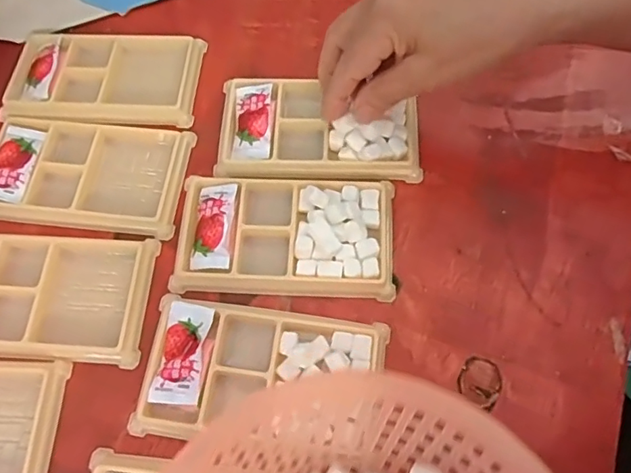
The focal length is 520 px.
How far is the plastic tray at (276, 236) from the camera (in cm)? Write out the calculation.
Opposite edges: (177, 237), (392, 243)
Actual size ≈ 13.5 cm
Apparent size = √((392 − 177)² + (243 − 237)²) = 215 px
Distance from the camera = focal length × actual size / apparent size = 520 × 13.5 / 215 = 32.7 cm
